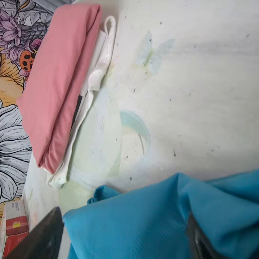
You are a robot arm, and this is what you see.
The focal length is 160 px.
State the gripper-frame displacement from the fingertips to the white t-shirt at (98, 71). Answer in a sentence.
Answer: In the tool frame, the white t-shirt at (98, 71) is offset from the fingertips by 3.7 cm left, 4.9 cm up and 15.5 cm forward.
